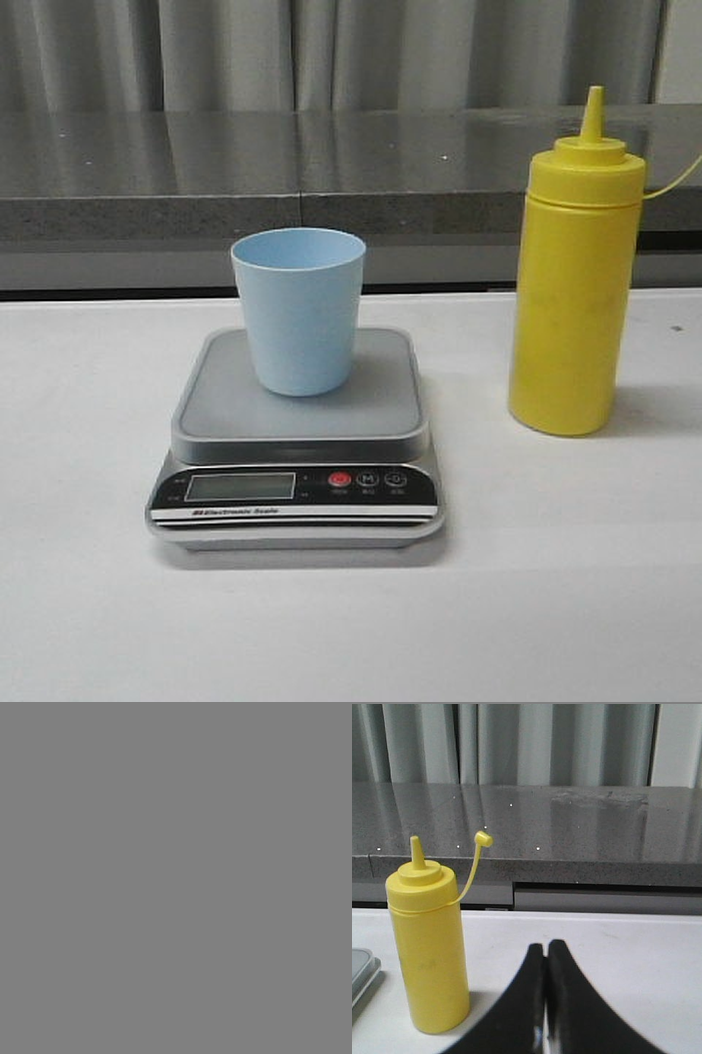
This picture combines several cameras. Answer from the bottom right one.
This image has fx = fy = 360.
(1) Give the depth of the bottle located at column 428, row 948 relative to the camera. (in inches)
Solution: 13.4 in.
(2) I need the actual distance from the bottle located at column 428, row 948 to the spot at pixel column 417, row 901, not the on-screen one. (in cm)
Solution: 5.0 cm.
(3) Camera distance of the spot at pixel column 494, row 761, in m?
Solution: 1.109 m.
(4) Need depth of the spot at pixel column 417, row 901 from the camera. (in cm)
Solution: 31.8 cm.
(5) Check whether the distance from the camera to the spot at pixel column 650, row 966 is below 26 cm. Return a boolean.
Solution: False
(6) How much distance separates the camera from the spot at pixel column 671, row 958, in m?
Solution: 0.478 m.
